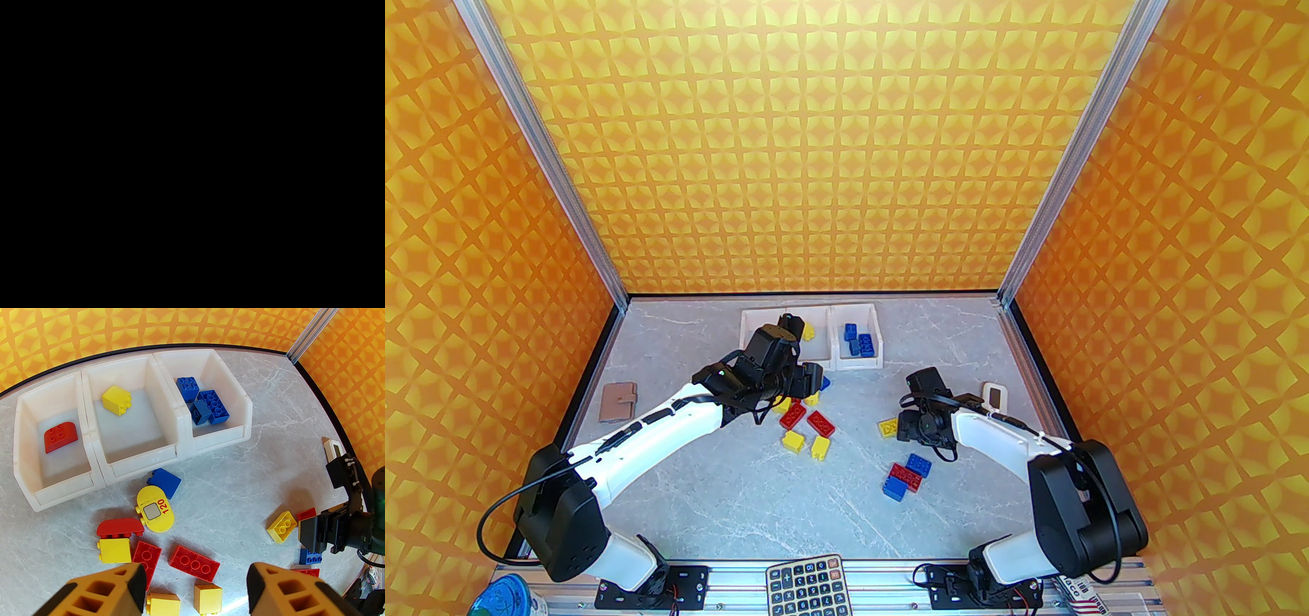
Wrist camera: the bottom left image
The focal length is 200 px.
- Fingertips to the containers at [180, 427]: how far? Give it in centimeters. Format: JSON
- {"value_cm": 19.7}
